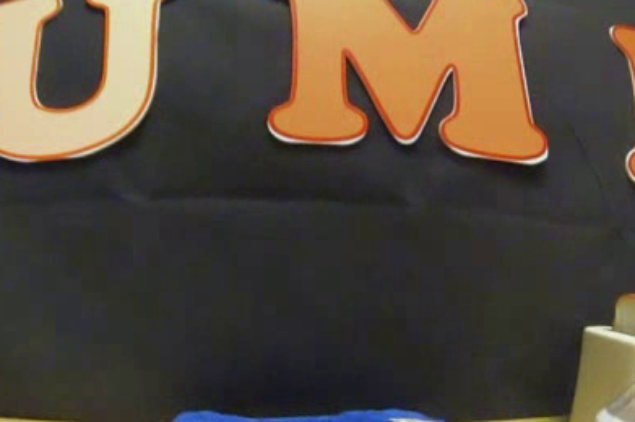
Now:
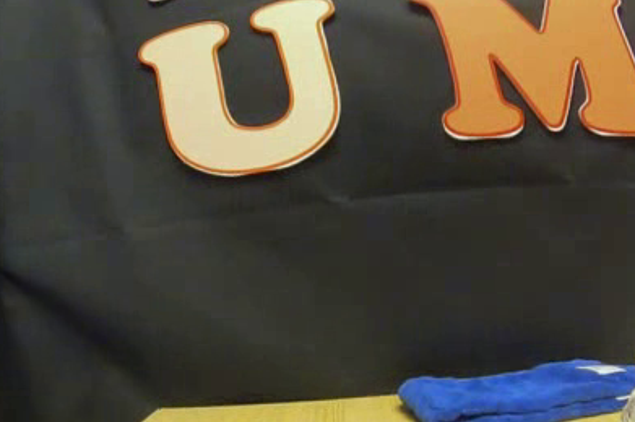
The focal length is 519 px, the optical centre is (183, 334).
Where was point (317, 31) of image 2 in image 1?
[153, 10]
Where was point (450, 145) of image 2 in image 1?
[274, 147]
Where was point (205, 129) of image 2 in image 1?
[8, 107]
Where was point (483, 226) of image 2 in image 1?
[295, 243]
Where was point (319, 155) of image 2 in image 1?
[119, 145]
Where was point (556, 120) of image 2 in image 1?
[408, 132]
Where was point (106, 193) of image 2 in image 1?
out of view
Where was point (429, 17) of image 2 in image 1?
[285, 3]
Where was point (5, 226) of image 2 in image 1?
out of view
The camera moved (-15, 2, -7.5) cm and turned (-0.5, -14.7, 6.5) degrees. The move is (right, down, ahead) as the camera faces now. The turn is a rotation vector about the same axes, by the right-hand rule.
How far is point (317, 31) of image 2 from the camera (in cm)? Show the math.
In image 1: (153, 10)
Lens distortion: too large to triangulate
Depth by eye ~ 64.3 cm
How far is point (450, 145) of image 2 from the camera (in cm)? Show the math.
In image 1: (274, 147)
Lens distortion: too large to triangulate
Depth by eye ~ 61.0 cm
